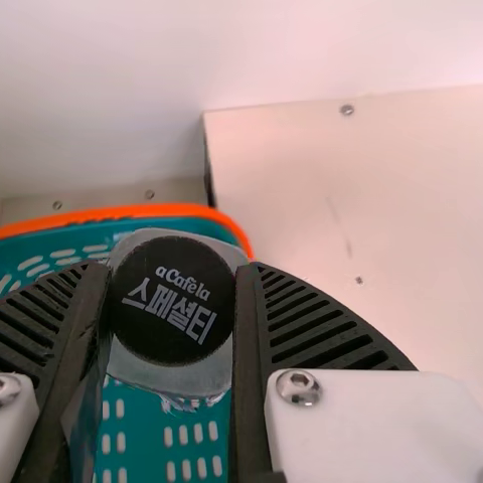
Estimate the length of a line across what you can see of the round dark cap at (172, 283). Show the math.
Actual size ≈ 3.6 cm
Edge pixels: (172, 236), (172, 364)
Apparent size = 364 − 236 = 128 px
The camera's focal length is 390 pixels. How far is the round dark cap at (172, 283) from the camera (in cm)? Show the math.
Depth = focal length × actual size ÷ apparent size = 390 × 3.6 ÷ 128 = 11.0 cm
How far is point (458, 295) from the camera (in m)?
0.38
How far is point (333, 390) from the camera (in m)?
0.07
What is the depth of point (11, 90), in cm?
39.7
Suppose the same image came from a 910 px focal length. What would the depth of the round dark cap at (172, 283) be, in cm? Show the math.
Depth = focal length × actual size ÷ apparent size = 910 × 3.6 ÷ 128 = 25.6 cm
